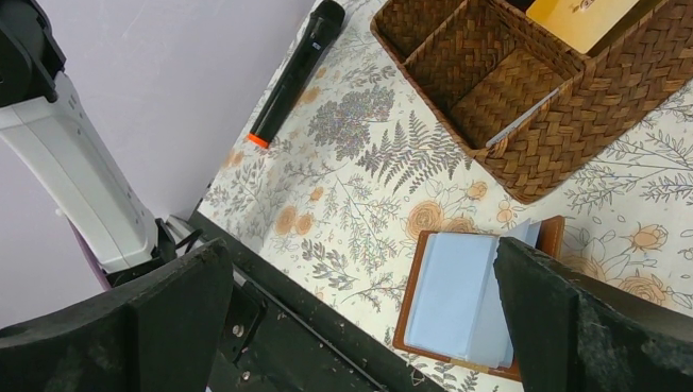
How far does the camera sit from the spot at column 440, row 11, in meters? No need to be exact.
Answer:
0.50 meters
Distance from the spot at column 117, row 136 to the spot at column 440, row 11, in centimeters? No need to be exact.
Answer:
56 centimeters
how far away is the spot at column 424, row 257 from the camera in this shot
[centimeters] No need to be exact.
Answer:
39 centimeters
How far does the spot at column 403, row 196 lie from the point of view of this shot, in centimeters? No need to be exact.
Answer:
45 centimeters
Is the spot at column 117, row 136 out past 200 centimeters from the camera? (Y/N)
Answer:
N
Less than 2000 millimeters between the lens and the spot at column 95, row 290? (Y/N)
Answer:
Y
